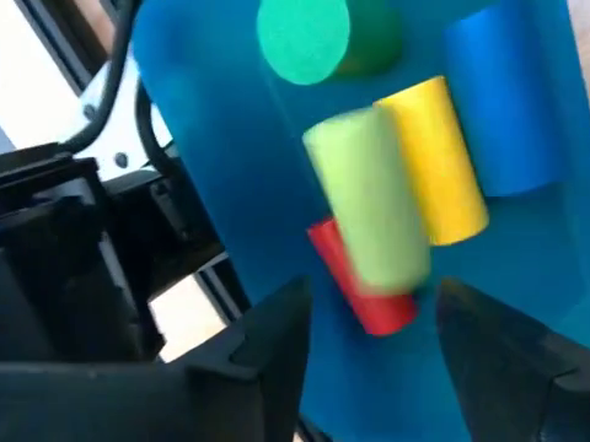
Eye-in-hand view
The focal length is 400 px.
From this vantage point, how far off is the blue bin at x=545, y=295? 17.1 centimetres
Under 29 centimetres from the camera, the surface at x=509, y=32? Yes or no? yes
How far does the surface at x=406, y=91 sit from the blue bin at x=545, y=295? 11.4 centimetres
